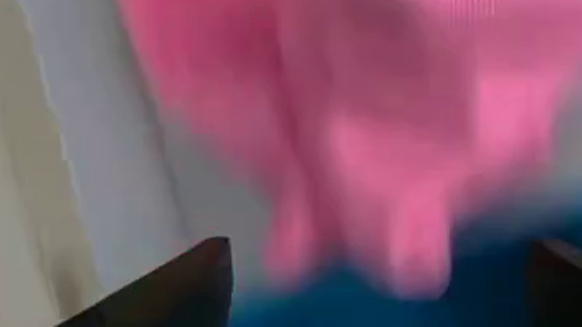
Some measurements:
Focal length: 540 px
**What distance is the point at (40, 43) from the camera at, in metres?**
Around 0.309 m

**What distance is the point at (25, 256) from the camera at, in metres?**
Around 0.310 m

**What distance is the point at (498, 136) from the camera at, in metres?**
Around 0.191 m

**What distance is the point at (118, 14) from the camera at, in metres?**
Around 0.295 m

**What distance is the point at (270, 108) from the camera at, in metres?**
Around 0.215 m

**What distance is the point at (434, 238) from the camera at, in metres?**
Around 0.189 m

